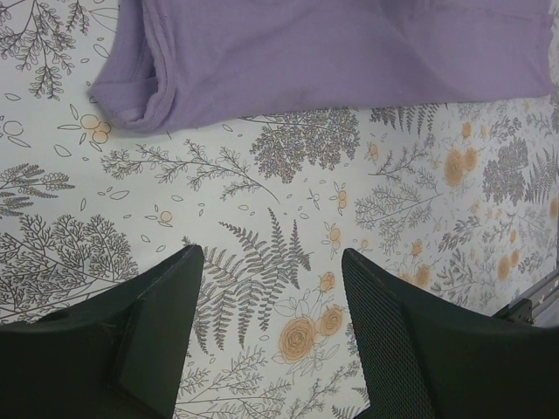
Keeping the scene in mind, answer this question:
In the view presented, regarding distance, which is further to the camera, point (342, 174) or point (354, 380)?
point (354, 380)

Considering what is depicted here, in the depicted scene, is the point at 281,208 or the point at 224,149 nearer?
the point at 224,149

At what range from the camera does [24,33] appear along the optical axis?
17.6 centimetres

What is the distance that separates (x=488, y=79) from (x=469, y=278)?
0.267 meters

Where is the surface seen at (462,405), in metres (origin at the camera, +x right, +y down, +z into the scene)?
(0.033, 0.034, 0.059)

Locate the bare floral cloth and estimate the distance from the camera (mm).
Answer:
[271, 253], 276 mm

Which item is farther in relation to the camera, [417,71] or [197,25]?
[417,71]

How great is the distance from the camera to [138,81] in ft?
0.662

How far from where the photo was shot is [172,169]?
226 millimetres

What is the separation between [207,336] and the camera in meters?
0.250

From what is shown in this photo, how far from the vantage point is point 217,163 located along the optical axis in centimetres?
24.4

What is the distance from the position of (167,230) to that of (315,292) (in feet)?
0.483

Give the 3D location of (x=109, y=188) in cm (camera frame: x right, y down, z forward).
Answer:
(-9.8, -1.5, 20.5)

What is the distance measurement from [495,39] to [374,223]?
0.329m

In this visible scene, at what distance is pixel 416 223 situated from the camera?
0.386 meters

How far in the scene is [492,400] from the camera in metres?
0.052

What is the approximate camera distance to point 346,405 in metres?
0.342
